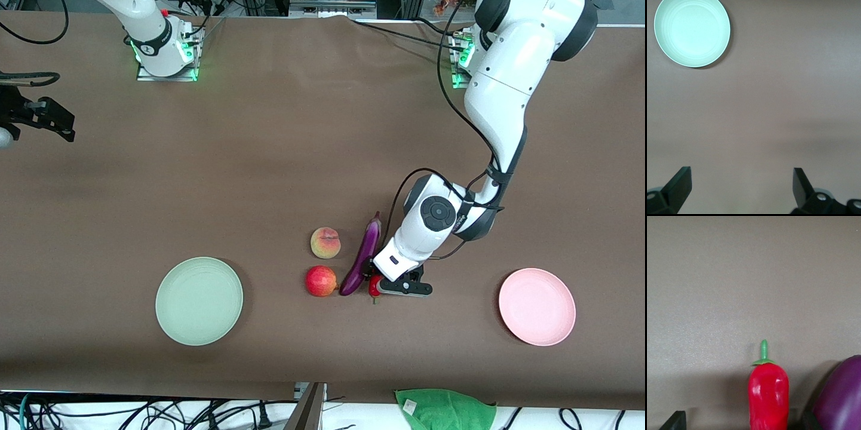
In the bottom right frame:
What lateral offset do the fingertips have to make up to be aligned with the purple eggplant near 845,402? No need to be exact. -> Right by 3 in.
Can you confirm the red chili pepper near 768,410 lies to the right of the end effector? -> Yes.
